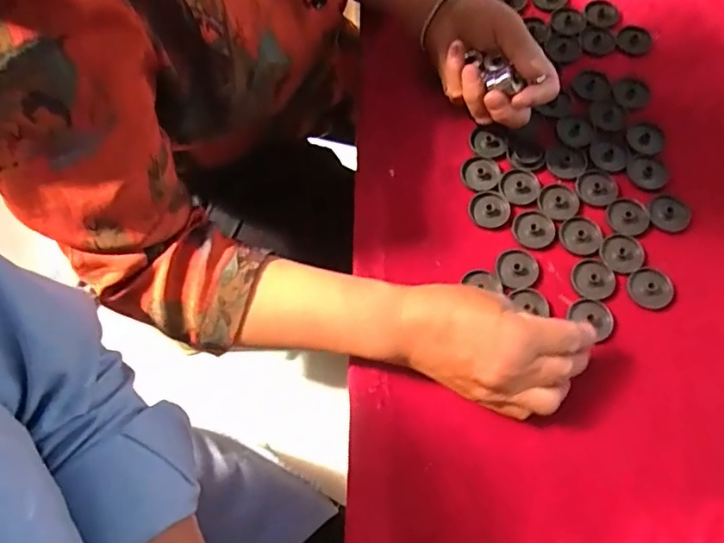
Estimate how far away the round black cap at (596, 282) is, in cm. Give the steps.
Endpoints: (570, 280), (616, 280)
Actual size ~ 3.5 cm
Apparent size = 616 - 570 = 46 px
Focal length ~ 560 px
Distance = focal length * actual size / apparent size = 560 * 3.5 / 46 = 42.6 cm
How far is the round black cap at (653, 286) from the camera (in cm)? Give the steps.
Endpoints: (626, 289), (675, 289)
Actual size ~ 3.7 cm
Apparent size = 675 - 626 = 49 px
Distance = focal length * actual size / apparent size = 560 * 3.7 / 49 = 42.3 cm
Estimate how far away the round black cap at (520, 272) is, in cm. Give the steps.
Endpoints: (496, 269), (539, 269)
Actual size ~ 3.4 cm
Apparent size = 539 - 496 = 43 px
Distance = focal length * actual size / apparent size = 560 * 3.4 / 43 = 44.3 cm
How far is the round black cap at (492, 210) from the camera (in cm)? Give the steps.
Endpoints: (468, 210), (511, 210)
Actual size ~ 3.5 cm
Apparent size = 511 - 468 = 43 px
Distance = focal length * actual size / apparent size = 560 * 3.5 / 43 = 45.6 cm
